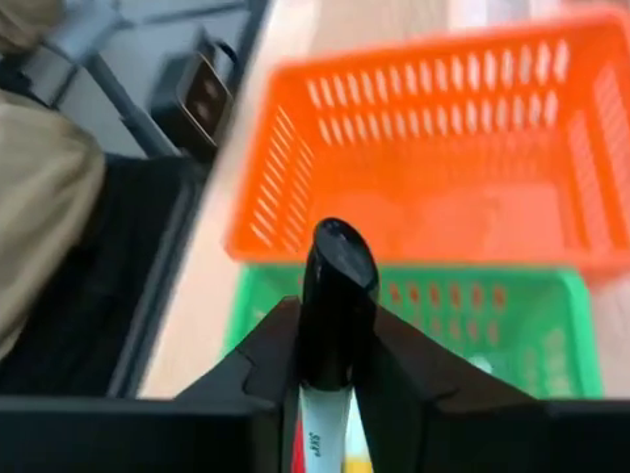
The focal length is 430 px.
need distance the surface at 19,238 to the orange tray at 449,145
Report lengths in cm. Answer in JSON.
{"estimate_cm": 42.7}
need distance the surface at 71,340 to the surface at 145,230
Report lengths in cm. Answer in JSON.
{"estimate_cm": 14.3}
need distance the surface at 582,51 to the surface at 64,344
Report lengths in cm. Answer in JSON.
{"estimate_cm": 48.4}
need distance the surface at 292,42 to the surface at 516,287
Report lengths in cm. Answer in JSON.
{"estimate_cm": 24.7}
